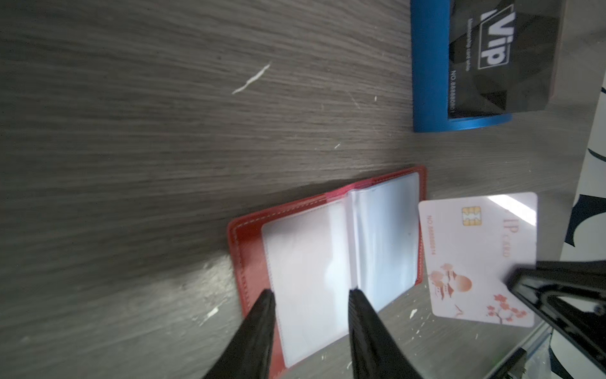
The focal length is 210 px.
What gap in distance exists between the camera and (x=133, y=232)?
9.3 cm

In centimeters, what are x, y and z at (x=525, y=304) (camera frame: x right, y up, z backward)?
(12.5, -6.0, -11.9)

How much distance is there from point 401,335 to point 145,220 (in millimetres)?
235

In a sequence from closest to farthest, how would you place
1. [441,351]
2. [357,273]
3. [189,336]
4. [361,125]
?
[189,336] → [361,125] → [357,273] → [441,351]

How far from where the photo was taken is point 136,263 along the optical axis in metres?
0.096

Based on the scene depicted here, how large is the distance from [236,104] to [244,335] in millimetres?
88

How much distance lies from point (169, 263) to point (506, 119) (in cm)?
21.9

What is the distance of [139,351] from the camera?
10.4 centimetres

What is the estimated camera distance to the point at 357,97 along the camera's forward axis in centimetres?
13.3

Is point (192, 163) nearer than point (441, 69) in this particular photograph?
Yes

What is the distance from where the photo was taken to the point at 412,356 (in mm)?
228

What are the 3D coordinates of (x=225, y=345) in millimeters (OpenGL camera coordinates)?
(-44, -82, -125)

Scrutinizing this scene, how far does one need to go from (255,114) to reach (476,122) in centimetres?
14.7

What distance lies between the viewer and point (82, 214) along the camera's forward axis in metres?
0.084

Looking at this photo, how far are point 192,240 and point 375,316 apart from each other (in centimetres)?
8.6

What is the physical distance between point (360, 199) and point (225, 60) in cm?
10.8

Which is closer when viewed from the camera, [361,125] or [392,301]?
[361,125]

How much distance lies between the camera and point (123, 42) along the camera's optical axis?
0.079 m

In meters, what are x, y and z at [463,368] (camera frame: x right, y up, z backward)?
(0.225, -0.234, -0.302)

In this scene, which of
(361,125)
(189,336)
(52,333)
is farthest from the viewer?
(361,125)

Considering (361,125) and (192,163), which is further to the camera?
(361,125)

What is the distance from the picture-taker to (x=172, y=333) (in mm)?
110

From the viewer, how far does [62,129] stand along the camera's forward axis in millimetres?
77
